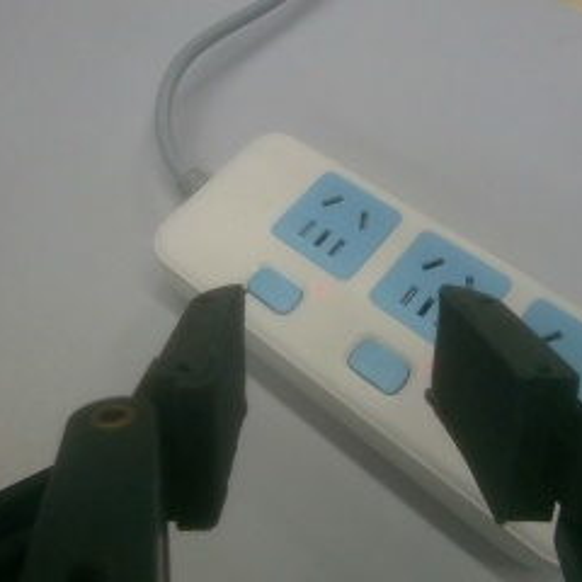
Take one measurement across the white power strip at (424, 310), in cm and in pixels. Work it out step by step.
Physical span ≈ 7.3 cm
Opposite edges: (340, 417), (477, 244)
Span in the image = sqrt((477 - 340)^2 + (417 - 244)^2) = 221 px
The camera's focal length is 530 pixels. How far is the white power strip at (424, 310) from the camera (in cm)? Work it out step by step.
Distance from the camera = focal length * physical span / span in the image = 530 * 7.3 / 221 = 17.5 cm
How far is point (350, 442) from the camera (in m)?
0.179
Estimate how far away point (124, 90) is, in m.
0.263
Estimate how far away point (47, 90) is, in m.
0.266
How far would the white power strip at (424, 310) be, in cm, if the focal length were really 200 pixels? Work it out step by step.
Distance from the camera = focal length * physical span / span in the image = 200 * 7.3 / 221 = 6.6 cm
